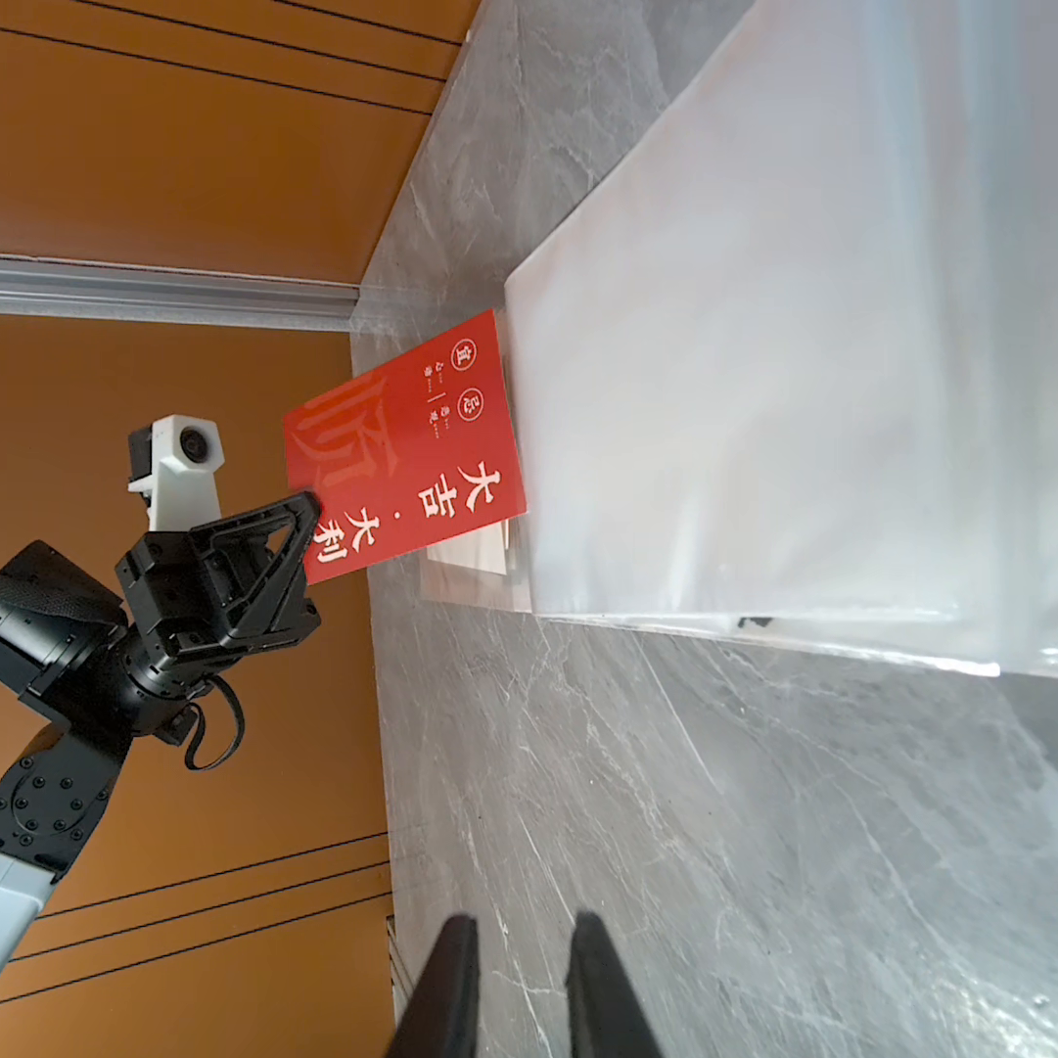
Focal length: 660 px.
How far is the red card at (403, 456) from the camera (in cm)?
32.5
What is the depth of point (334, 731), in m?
0.815
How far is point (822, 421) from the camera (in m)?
0.159
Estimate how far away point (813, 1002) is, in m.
0.193
